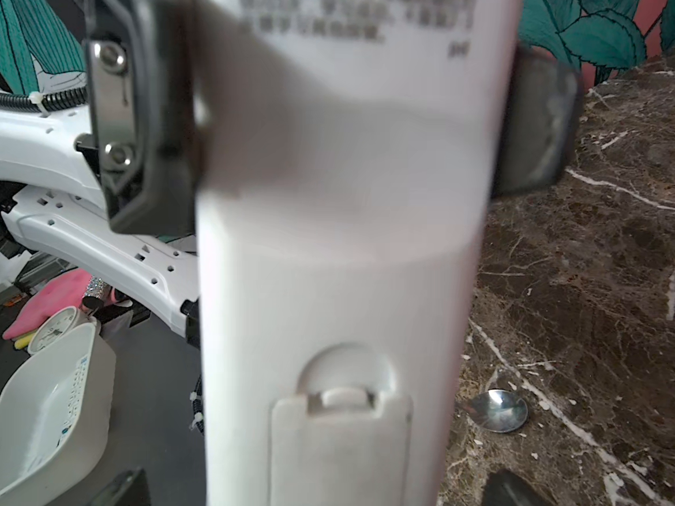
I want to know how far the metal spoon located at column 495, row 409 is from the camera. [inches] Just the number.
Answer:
12.7
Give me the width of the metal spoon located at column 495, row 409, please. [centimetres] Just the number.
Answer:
4.4
